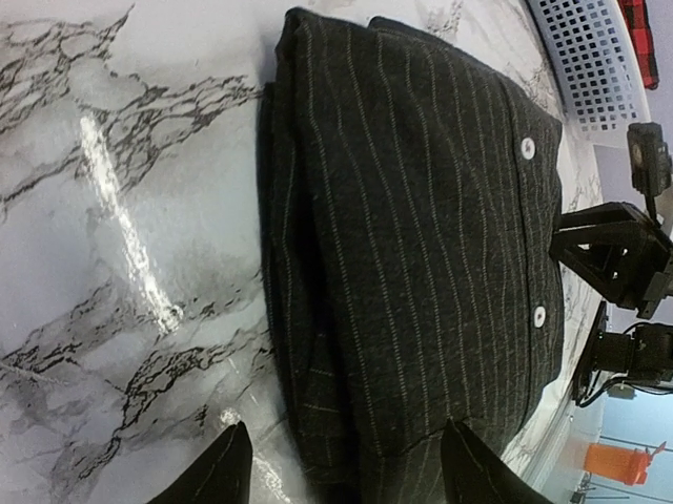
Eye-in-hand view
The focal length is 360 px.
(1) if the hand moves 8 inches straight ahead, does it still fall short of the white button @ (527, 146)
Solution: No
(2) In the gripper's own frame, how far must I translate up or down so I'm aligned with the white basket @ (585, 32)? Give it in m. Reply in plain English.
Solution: The TCP, moving up or down in the gripper's frame to center on the white basket @ (585, 32), needs to go 0.199 meters up.
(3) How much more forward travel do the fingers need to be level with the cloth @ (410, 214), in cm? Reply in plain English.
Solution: Ignoring sideways offset, the cloth @ (410, 214) is ahead of the fingertips along the approach axis by 5.1 centimeters.
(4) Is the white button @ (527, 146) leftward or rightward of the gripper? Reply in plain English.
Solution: The white button @ (527, 146) is positioned to the gripper's right.
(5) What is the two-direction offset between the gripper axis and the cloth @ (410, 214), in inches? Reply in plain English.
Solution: The in-plane displacement from the gripper axis to the cloth @ (410, 214) amounts to 0.9 inches to the right and 2.0 inches up.
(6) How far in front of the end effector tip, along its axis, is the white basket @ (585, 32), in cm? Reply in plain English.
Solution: Measured along the approach axis, the fingertips are short of the white basket @ (585, 32) by 28.3 centimeters.
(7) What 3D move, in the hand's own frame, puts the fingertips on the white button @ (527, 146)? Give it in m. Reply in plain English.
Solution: Measured from the fingertips in the gripper's frame, the white button @ (527, 146) lies 0.095 meters to the right, 0.073 meters up and 0.110 meters forward.
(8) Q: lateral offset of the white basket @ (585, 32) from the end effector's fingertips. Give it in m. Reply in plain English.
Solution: The lateral shift required before the jaws line up with the white basket @ (585, 32) is 0.260 meters to the right.
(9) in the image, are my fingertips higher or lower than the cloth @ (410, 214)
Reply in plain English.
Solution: The fingertips are lower in the image.
